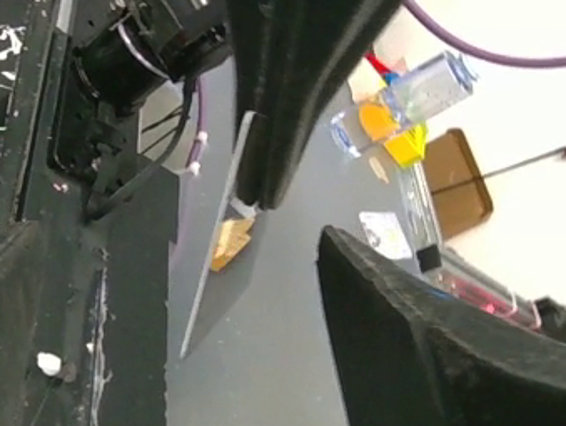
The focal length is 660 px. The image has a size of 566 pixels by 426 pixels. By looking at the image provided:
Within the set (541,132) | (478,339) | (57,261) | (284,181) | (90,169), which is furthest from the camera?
(541,132)

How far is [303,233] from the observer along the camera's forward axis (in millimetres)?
635

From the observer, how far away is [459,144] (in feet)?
8.82

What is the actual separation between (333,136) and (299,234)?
0.19 meters

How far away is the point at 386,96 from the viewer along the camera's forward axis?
75.6 centimetres

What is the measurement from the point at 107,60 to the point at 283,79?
34.2cm

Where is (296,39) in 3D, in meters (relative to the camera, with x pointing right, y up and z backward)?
(0.003, 0.037, -0.140)

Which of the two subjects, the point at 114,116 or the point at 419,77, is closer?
the point at 114,116

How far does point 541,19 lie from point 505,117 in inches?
15.63

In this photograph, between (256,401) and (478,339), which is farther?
(256,401)

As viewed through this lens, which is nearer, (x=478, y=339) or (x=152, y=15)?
(x=478, y=339)

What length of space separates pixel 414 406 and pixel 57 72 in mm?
431

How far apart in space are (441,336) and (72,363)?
0.33m

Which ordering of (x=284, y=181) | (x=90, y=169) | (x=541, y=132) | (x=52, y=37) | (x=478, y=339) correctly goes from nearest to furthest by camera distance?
(x=478, y=339) < (x=284, y=181) < (x=90, y=169) < (x=52, y=37) < (x=541, y=132)

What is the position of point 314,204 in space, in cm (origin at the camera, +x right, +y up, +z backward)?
(3.0, 0.9, -67.6)

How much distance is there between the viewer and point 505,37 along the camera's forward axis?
8.675ft

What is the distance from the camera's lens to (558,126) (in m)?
2.51

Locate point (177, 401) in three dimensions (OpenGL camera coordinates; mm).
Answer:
(-69, -121, -427)

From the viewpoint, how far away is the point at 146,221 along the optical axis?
0.47 m

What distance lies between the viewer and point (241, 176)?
16.7 cm

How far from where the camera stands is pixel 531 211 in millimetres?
2514

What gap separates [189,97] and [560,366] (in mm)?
469

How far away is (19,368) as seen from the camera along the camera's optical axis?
0.12 metres
